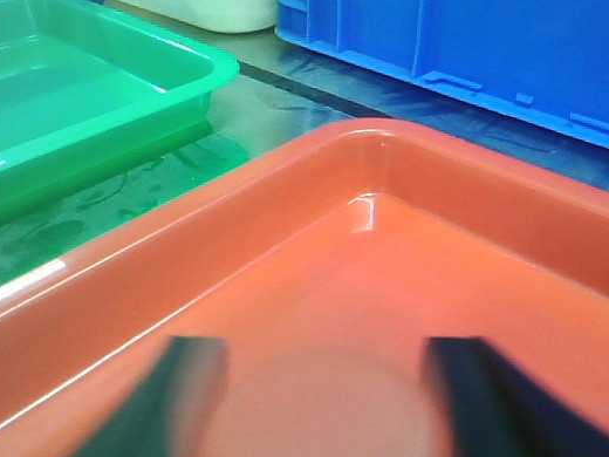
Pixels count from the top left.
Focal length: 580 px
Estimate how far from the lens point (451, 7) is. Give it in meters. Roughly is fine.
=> 0.32 m
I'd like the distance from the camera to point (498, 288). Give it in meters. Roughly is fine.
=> 0.22 m
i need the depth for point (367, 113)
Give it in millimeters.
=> 341 mm
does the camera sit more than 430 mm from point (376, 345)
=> no
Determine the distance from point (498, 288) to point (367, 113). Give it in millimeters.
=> 159 mm
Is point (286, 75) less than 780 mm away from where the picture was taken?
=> yes
